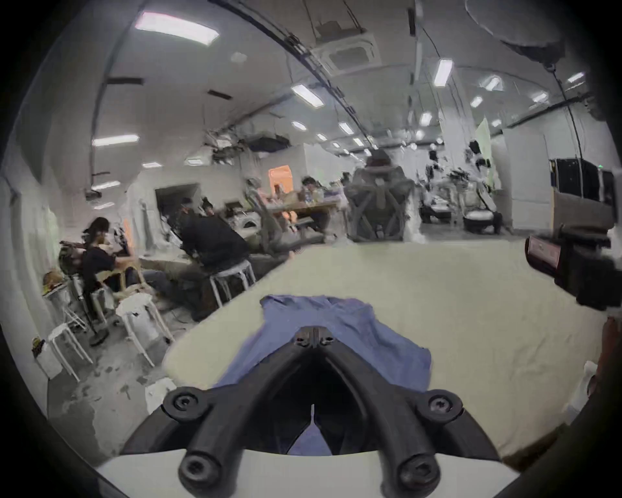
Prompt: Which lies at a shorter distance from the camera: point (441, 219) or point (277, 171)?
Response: When point (441, 219) and point (277, 171) are compared by distance to the camera, the closer is point (441, 219).

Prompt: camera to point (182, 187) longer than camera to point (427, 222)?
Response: yes

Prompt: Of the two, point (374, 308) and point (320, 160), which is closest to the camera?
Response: In the comparison between point (374, 308) and point (320, 160), the closer to the camera is point (374, 308).

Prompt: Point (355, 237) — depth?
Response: From where the picture was taken, point (355, 237) is about 1.56 m away.

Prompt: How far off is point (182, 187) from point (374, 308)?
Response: Point (374, 308) and point (182, 187) sit about 7.17 m from each other.

